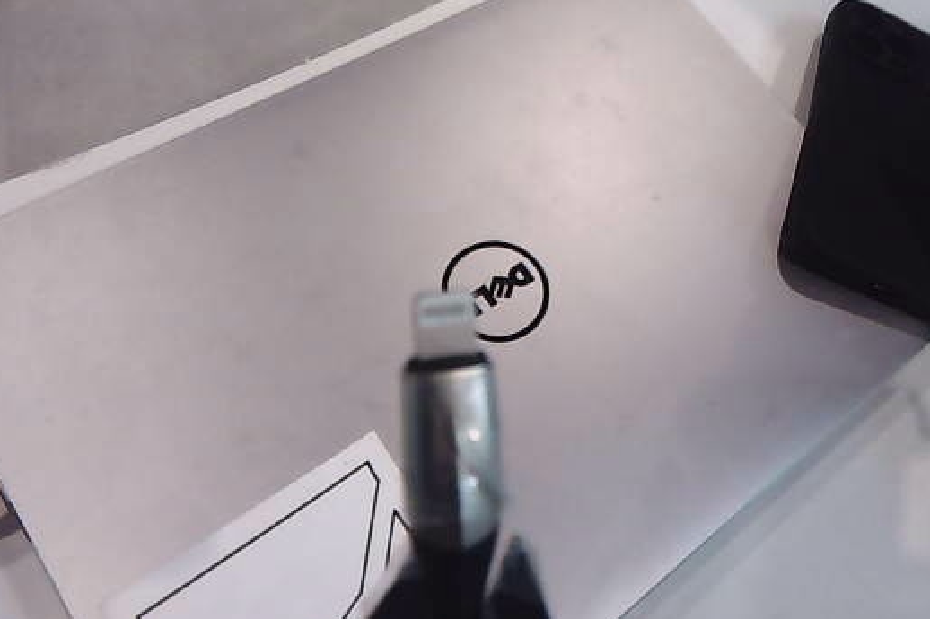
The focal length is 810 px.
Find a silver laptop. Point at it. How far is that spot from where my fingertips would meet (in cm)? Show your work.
Where the fingertips would meet: at (468, 569), depth ≈ 9.5 cm
Silver laptop: at (184, 325), depth ≈ 27.5 cm
Ahead = object depth − fingertip depth = 27.5 − 9.5 = 18.0 cm
Right of the fingertips ≈ -11.3 cm
Down from the fingertips ≈ -1.0 cm
Total distance = √(ahead² + right² + down²) = √(18.0² + (-11.3)² + (-1.0)²) = 21.3 cm
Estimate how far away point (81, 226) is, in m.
0.283
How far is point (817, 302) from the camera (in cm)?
32.7
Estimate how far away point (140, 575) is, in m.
0.242
